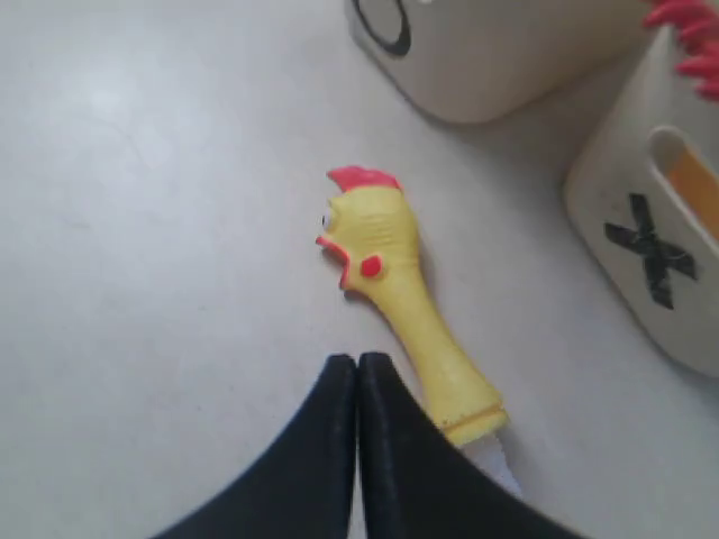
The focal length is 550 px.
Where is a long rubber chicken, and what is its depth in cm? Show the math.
Location: (371, 225)
Opposite edges: (337, 169), (466, 441)
Size in pixels = sqrt((466 - 337)^2 + (441 - 169)^2) = 301 px
Physical size: about 16.8 cm
Distance from the camera = focal length * physical size / size in pixels = 550 * 16.8 / 301 = 30.7 cm
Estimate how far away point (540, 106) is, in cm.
38.7
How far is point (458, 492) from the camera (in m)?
0.07
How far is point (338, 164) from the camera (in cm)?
35.8
